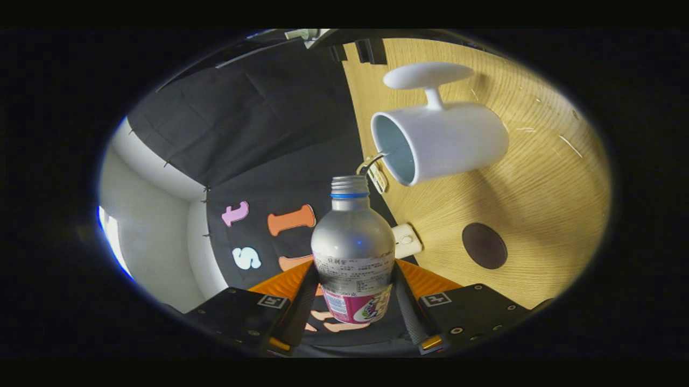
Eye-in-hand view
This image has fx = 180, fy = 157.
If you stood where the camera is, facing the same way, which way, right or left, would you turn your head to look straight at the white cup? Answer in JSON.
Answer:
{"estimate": "right"}
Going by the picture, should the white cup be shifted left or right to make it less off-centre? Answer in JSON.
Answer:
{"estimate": "left"}
